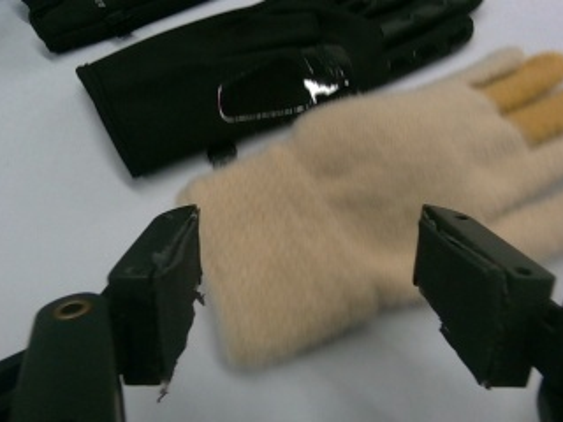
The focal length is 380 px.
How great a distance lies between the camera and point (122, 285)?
0.218ft

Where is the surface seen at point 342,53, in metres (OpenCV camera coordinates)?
(0.031, -0.080, 0.194)

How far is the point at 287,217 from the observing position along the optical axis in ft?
0.443

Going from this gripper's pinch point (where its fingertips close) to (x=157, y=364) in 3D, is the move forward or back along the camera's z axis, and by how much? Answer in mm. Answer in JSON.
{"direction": "back", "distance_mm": 43}

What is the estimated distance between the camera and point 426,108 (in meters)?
0.155

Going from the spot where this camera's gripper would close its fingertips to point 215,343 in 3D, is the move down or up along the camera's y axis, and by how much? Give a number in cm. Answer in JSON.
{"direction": "down", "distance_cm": 4.1}

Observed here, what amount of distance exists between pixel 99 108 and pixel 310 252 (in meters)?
0.123

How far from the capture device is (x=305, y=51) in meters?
0.193

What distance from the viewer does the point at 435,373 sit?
0.128 meters

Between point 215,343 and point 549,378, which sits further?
point 215,343

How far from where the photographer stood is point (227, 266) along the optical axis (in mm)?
129

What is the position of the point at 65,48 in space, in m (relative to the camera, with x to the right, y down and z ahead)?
(-0.132, -0.099, 0.230)

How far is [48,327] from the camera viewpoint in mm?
61

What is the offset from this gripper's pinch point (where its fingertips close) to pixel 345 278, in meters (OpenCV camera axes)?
(0.014, 0.015, 0.011)

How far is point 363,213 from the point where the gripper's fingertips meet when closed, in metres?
0.032

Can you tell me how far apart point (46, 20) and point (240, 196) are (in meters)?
0.189

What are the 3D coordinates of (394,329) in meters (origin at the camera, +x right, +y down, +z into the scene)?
(0.040, 0.042, 0.136)

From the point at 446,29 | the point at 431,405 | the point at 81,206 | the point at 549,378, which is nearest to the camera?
the point at 549,378

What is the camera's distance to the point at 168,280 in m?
0.071

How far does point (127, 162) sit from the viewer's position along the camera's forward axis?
6.75 inches

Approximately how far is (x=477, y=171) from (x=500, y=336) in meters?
0.091

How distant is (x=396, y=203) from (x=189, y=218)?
0.077m

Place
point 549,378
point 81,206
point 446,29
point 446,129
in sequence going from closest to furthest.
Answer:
point 549,378, point 446,129, point 81,206, point 446,29

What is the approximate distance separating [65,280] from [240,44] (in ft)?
0.464

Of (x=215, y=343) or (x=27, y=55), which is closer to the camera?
(x=215, y=343)

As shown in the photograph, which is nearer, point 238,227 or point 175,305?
point 175,305

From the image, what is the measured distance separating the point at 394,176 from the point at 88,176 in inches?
5.49
